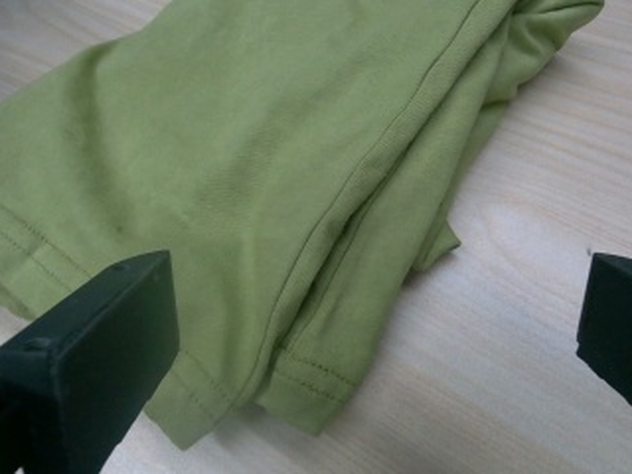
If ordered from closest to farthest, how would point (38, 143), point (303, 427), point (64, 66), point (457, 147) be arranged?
1. point (303, 427)
2. point (457, 147)
3. point (38, 143)
4. point (64, 66)

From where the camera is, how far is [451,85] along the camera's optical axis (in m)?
0.149

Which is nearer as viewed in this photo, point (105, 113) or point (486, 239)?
point (486, 239)

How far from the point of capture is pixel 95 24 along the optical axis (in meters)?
0.254

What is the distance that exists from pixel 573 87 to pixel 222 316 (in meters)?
0.183

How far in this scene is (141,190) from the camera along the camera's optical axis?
16.6cm

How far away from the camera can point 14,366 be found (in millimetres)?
56

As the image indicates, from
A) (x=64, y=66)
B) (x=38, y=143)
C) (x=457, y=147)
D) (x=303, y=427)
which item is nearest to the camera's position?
(x=303, y=427)

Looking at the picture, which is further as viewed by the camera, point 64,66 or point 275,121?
point 64,66

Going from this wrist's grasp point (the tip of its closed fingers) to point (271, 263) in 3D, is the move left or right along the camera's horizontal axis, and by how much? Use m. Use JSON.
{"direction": "left", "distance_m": 0.028}

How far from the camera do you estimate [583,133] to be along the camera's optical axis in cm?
17.8

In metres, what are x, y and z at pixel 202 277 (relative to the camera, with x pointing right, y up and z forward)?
(-0.037, -0.013, 0.143)

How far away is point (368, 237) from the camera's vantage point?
14.1 centimetres

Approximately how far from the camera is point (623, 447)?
0.124 meters

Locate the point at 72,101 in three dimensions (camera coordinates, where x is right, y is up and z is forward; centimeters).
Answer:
(-10.1, 5.6, 18.3)

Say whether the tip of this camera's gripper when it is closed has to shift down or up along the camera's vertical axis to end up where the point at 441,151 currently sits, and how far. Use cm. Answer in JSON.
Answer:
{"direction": "up", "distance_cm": 3.6}

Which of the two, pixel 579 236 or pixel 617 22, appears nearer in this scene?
pixel 579 236

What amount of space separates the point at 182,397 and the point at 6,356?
7.6cm

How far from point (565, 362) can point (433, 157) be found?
0.081 metres

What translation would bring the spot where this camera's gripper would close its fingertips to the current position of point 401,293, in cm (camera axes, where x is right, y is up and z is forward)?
(1.7, -1.4, 4.3)

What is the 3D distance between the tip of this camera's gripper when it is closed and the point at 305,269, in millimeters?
26

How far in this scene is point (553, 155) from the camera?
175 mm

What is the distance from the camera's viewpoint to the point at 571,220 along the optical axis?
0.524ft

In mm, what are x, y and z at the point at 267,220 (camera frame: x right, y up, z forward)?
(-17, 6, 151)

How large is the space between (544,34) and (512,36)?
0.58 inches

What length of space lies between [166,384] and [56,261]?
2.38 inches

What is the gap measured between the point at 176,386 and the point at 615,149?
0.190m
